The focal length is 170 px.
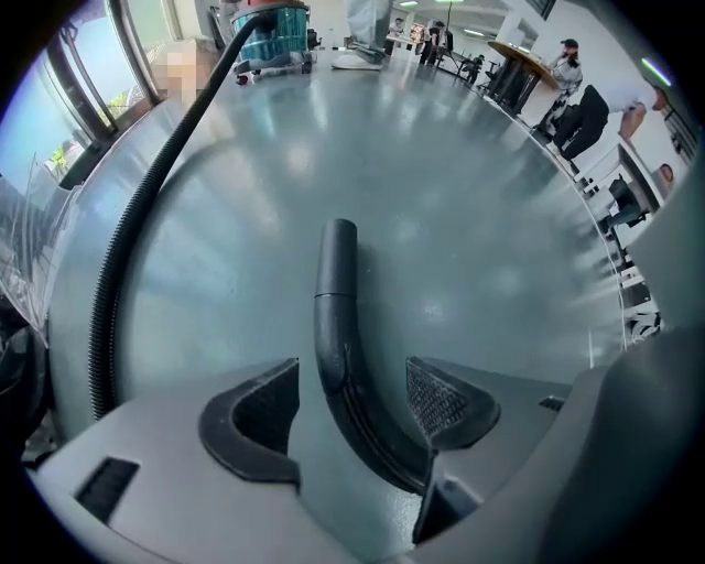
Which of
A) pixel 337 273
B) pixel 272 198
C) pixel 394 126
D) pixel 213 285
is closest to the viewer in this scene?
pixel 337 273

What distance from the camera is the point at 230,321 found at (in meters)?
0.181

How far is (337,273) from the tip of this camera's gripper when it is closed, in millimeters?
68

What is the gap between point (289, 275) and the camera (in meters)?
0.206

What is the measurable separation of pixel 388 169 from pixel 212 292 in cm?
36.9

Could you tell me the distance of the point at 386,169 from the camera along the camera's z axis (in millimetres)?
289

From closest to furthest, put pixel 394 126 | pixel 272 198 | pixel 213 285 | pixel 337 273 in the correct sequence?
pixel 337 273
pixel 213 285
pixel 272 198
pixel 394 126

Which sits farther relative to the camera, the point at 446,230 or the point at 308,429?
the point at 446,230

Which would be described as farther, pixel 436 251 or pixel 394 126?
pixel 394 126

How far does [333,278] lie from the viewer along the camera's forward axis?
0.139 m

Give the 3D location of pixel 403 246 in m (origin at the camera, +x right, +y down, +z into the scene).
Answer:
(0.074, -0.048, 0.236)

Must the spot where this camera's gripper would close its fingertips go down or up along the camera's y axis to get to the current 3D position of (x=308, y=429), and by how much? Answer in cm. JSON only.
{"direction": "down", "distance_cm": 12.9}

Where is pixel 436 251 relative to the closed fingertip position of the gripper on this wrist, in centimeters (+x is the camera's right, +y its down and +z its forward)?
(11.9, -9.4, 12.6)

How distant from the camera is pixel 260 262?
0.207m

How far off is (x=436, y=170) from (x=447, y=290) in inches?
10.39

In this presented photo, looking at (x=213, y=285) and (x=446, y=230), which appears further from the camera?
(x=446, y=230)

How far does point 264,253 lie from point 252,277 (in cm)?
3.6

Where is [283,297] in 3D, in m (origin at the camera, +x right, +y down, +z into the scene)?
(-0.088, 0.025, 0.197)

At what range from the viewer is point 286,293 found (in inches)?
7.84

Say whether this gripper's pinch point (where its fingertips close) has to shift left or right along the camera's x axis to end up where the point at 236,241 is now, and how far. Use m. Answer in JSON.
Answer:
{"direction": "left", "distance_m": 0.181}

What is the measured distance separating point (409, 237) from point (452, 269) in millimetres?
81

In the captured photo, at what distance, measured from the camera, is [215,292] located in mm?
188

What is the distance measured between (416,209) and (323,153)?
0.219 m

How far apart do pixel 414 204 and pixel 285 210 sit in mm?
214

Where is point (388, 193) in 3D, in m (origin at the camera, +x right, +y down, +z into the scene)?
(0.060, -0.149, 0.267)

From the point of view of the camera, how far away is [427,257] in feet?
0.762

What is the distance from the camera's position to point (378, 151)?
307 mm
